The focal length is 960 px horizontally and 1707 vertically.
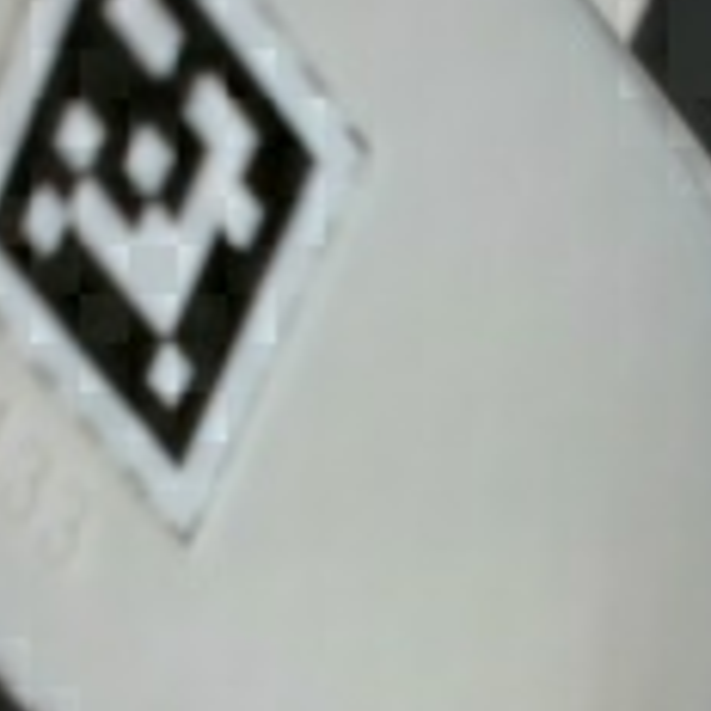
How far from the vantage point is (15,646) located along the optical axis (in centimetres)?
8.1

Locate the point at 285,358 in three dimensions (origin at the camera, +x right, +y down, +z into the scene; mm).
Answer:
(-6, 0, 80)

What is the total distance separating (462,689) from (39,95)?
0.047m

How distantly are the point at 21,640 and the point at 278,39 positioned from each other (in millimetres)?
36

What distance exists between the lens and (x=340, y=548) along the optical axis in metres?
0.084

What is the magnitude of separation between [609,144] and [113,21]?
40mm

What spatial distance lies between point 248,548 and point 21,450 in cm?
2.0

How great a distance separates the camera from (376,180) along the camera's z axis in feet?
0.257

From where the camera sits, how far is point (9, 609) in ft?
0.263

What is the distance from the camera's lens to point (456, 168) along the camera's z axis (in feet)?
0.260

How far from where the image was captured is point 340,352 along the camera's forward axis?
0.265 ft

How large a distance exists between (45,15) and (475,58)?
0.033 metres

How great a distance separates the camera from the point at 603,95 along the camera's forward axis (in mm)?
80

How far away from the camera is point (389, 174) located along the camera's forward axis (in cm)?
7.8

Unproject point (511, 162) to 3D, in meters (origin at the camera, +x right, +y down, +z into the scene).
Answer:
(0.013, -0.009, 0.080)

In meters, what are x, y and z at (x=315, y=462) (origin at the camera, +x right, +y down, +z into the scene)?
(-0.003, 0.005, 0.082)

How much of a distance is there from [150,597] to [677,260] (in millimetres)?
47

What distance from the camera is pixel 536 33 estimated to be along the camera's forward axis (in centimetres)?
7.8
